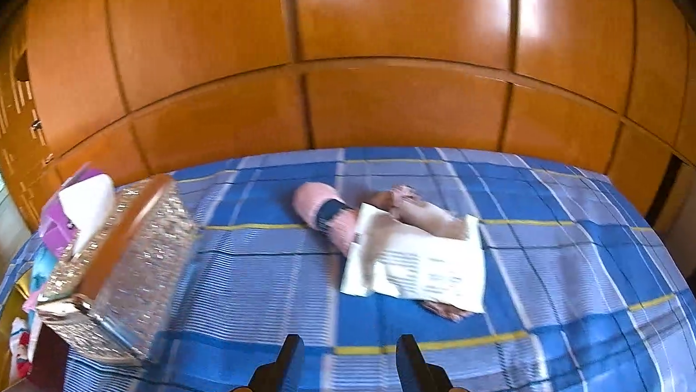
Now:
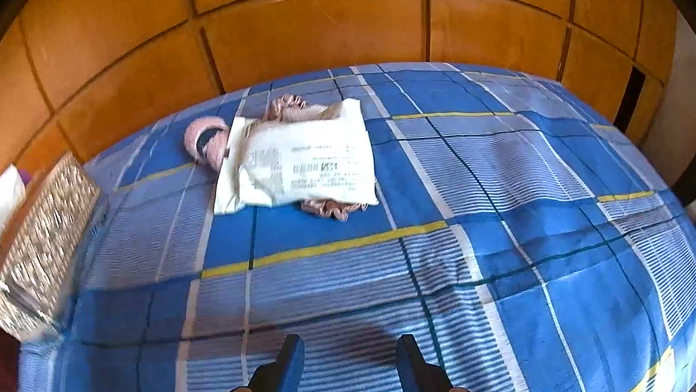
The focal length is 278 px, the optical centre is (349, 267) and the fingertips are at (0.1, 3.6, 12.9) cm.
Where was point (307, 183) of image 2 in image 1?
[437, 290]
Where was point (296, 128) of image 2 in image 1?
[434, 241]
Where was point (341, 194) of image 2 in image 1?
[460, 302]
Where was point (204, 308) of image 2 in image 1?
[342, 382]
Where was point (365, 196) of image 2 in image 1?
[476, 305]
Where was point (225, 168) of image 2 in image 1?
[355, 252]
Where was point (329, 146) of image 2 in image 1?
[458, 263]
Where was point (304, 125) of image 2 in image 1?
[441, 240]
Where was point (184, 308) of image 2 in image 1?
[319, 378]
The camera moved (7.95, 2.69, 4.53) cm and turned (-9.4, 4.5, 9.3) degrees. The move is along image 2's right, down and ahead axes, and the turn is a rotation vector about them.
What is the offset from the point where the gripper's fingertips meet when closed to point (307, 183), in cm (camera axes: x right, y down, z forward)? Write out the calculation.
In image 1: (437, 290)
Lens distortion: small
With the camera's turn undone = (437, 290) rotated by (9.4, -4.5, -9.3) degrees = (413, 232)
Shift in x = 413 - 307 = 106 px
Pixels from centre = 413 - 349 = 64 px
Depth = (focal length · move right - pixels from centre · move ahead) / shift = (278 · 7.95 - 64 · 4.53) / 106 = (2210.1 - 289.92) / 106 = 1920.18 / 106 = 18.1 cm
Right of the camera ≈ -2.9 cm
Down from the camera ≈ -5.7 cm
From the fingertips = (right, down, depth) - fingertips = (-2.9, -5.7, 18.1) - (0.1, 3.6, 12.9) = (-3.0, -9.3, 5.2) cm
Between the fingers? no
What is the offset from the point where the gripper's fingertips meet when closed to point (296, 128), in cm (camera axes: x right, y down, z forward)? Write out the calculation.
In image 1: (434, 241)
Lens distortion: too large to triangulate
Depth ≈ 16.9 cm
Right of the camera ≈ -3.6 cm
Down from the camera ≈ -9.4 cm
From the fingertips = (right, down, depth) - fingertips = (-3.6, -9.4, 16.9) - (0.1, 3.6, 12.9) = (-3.7, -13.0, 4.0) cm
Between the fingers? no
